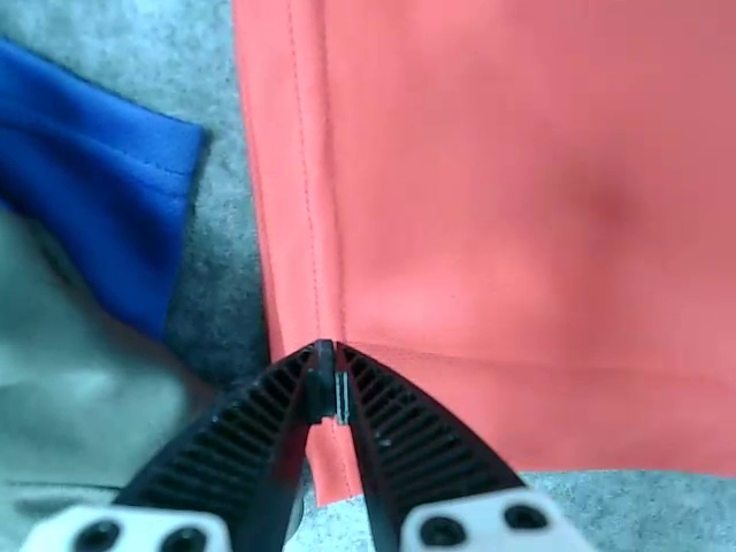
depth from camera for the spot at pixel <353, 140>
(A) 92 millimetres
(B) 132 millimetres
B
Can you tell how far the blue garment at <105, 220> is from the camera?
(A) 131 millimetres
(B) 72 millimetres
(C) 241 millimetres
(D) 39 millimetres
A
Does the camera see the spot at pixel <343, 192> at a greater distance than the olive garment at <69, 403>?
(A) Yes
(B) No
A
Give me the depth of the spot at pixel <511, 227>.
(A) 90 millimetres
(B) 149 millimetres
B
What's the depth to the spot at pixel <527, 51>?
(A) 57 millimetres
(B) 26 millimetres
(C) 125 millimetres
C
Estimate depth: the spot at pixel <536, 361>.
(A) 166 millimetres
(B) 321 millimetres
A
